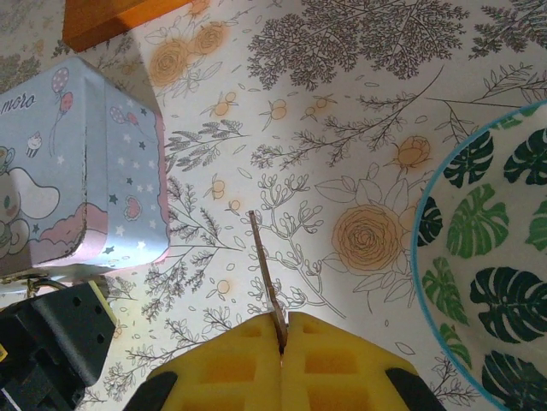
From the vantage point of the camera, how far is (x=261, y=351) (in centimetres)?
7.1

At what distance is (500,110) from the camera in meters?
0.18

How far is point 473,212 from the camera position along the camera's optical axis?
0.16 m

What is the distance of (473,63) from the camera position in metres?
0.19

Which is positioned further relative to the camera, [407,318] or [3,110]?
[3,110]

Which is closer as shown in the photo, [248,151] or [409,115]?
[409,115]

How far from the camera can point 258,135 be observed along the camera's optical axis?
23.4cm

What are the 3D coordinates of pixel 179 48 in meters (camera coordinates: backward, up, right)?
(-0.282, 0.133, -0.082)

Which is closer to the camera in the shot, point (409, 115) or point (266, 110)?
point (409, 115)

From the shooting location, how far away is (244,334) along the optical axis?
0.259ft

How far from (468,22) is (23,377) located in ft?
0.99

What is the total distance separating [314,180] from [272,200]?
0.101ft

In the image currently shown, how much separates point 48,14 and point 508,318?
1.640 ft

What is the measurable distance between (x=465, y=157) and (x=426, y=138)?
0.06 m

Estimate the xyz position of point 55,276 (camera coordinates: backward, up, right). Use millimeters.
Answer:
(-224, -49, -149)

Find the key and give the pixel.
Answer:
(267, 274)

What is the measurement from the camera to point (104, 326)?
8.09 inches

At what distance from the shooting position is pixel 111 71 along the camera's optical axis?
310 mm

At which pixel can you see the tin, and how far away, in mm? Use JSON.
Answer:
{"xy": [78, 162], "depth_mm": 187}
